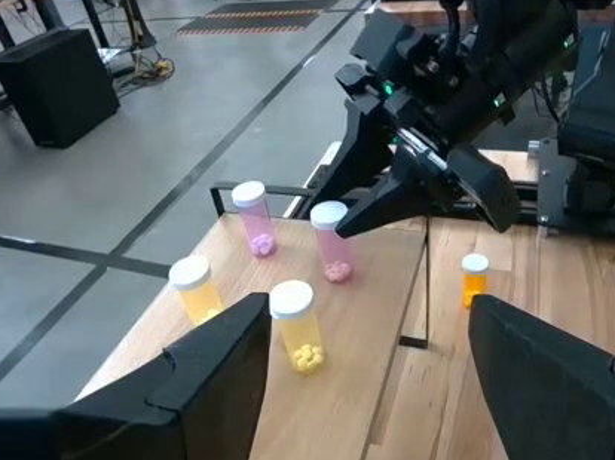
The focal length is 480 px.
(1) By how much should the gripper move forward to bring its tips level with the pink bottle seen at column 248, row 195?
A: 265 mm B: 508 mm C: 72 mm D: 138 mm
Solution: A: 265 mm
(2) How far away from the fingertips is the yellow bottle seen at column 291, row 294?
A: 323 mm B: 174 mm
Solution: B: 174 mm
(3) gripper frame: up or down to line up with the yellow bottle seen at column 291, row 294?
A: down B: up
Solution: A: down
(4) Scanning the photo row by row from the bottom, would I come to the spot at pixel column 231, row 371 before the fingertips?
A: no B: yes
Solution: B: yes
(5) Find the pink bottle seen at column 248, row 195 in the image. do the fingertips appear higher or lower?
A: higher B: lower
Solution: B: lower
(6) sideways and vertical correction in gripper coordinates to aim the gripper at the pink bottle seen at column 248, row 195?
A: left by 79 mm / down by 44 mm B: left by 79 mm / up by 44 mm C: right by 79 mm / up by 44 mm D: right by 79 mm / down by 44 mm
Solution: A: left by 79 mm / down by 44 mm
